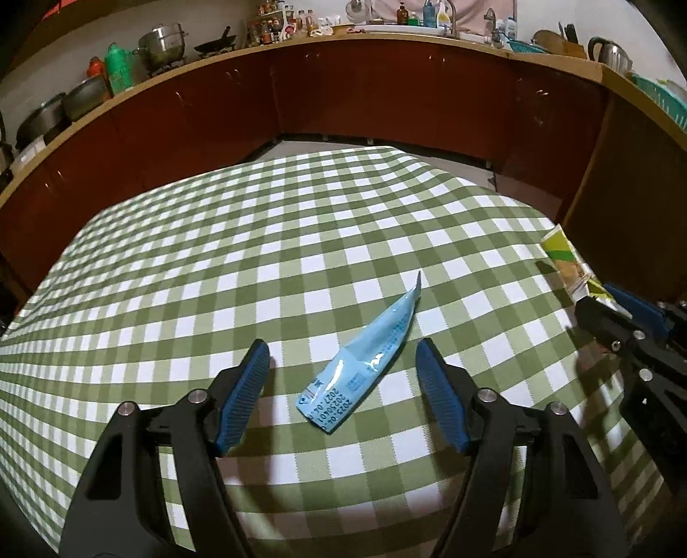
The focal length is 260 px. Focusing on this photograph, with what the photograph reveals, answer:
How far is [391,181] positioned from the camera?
0.816ft

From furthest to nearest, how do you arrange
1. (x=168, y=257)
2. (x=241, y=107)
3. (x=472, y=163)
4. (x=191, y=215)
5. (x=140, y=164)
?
(x=472, y=163)
(x=241, y=107)
(x=140, y=164)
(x=191, y=215)
(x=168, y=257)

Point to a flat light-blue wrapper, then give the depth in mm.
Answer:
[365,361], 115 mm

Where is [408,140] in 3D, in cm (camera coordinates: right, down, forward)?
(38.4, -84.0, 142.9)

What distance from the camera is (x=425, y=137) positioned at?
1375 mm

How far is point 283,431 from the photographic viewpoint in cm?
10.5

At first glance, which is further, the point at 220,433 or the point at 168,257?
the point at 168,257

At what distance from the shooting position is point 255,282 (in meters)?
0.161

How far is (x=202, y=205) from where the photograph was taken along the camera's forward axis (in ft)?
0.838

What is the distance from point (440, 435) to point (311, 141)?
1906 mm

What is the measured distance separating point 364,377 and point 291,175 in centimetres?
23.9

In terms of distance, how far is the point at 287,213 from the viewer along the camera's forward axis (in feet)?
0.741

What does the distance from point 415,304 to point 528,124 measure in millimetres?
955

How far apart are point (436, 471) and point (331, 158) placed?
1.032 ft

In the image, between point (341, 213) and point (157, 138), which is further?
point (157, 138)

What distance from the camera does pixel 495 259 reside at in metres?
0.154

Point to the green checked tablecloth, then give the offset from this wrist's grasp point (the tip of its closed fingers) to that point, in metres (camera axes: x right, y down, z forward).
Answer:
(241,266), offset (-0.072, -0.043, 0.043)

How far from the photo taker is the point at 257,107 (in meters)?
1.342

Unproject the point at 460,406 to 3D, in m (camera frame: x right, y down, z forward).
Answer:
(0.036, 0.040, 0.071)
